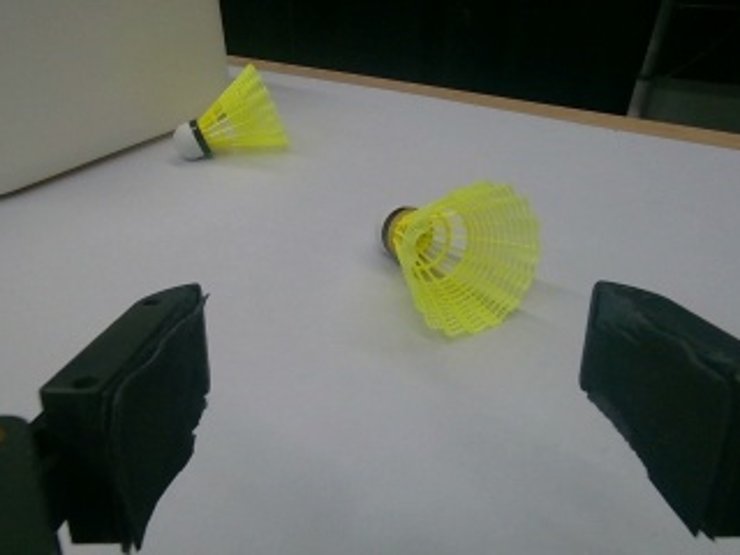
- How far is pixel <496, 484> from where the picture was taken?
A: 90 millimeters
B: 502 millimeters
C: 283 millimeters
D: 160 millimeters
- D
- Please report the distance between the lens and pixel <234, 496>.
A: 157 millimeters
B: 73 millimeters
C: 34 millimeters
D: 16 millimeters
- A
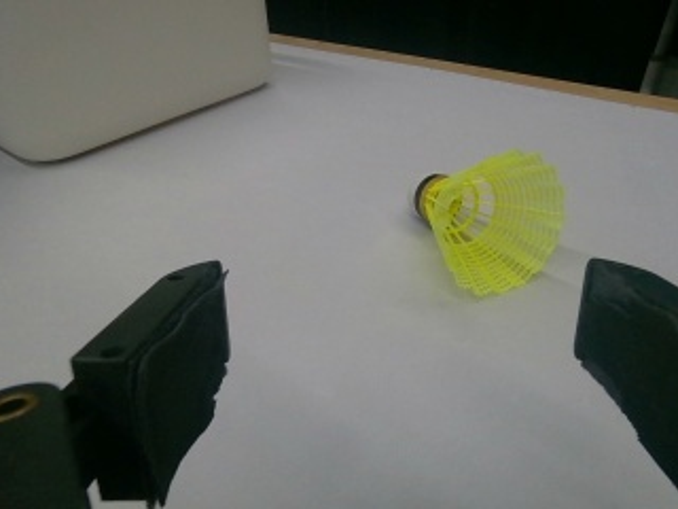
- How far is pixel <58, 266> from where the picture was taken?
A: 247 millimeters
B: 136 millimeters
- A
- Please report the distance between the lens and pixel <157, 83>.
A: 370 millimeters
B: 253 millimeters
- A
